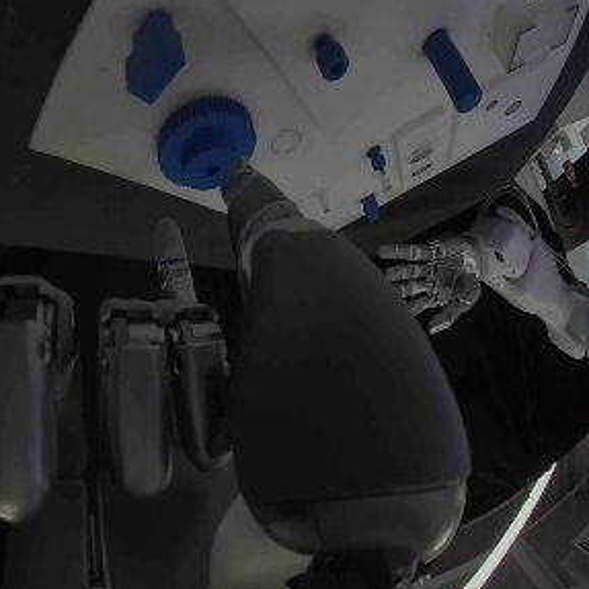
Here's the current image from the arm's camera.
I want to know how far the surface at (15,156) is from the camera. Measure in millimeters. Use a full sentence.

From the lens, the surface at (15,156) is about 96 millimeters away.

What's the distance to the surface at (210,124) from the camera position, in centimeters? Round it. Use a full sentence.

Seen from the camera, the surface at (210,124) lies at a depth of 13 centimeters.

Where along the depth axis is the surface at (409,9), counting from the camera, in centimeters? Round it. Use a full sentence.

Seen from the camera, the surface at (409,9) lies at a depth of 10 centimeters.

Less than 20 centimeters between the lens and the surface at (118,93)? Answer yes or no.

yes

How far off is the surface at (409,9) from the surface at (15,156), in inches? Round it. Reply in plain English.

Straight-line distance, the surface at (15,156) to the surface at (409,9): 9 inches.

